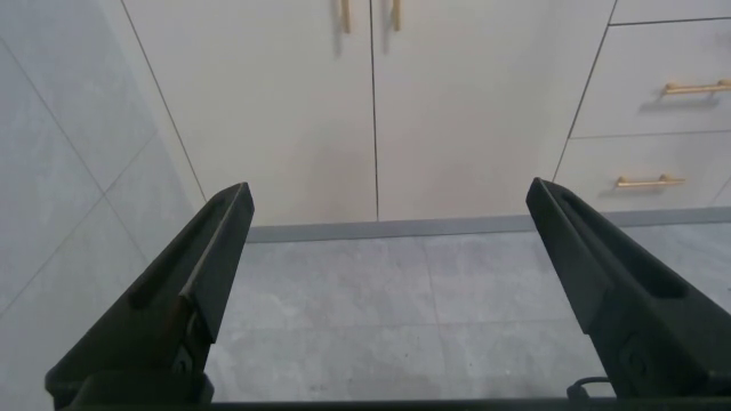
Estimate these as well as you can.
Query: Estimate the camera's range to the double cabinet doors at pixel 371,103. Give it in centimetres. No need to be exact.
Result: approximately 72 centimetres
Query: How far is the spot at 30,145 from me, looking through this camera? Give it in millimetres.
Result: approximately 463 millimetres
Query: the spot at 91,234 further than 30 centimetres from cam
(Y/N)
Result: Y
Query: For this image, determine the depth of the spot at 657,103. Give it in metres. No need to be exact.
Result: approximately 0.73 metres
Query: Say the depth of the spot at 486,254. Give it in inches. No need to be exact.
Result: approximately 39 inches
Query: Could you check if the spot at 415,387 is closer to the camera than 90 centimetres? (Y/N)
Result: Y
